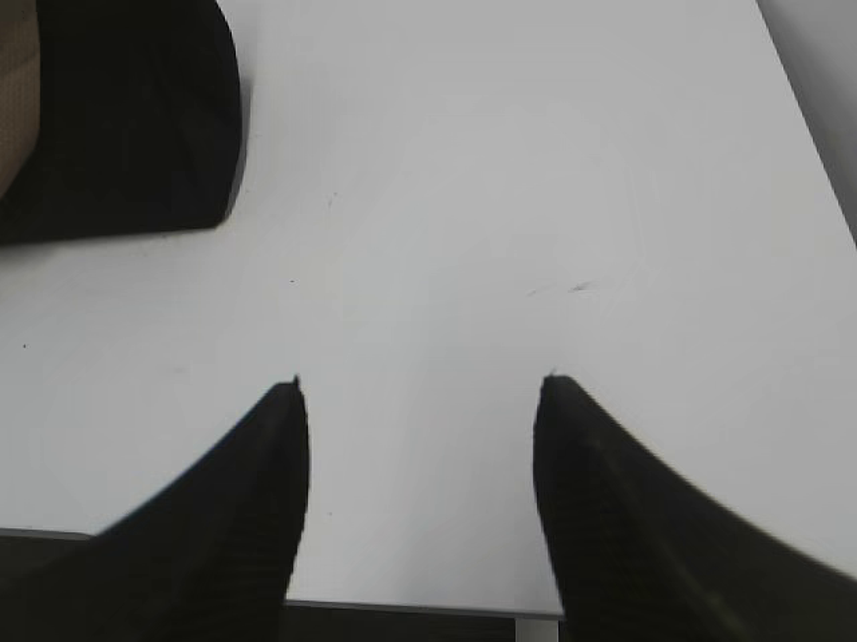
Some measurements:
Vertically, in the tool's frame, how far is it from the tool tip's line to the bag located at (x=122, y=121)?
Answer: 1.2 centimeters up
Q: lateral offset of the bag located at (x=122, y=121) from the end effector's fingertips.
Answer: 15.8 centimeters to the left
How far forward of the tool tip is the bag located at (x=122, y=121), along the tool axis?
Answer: Roughly 26.8 centimeters
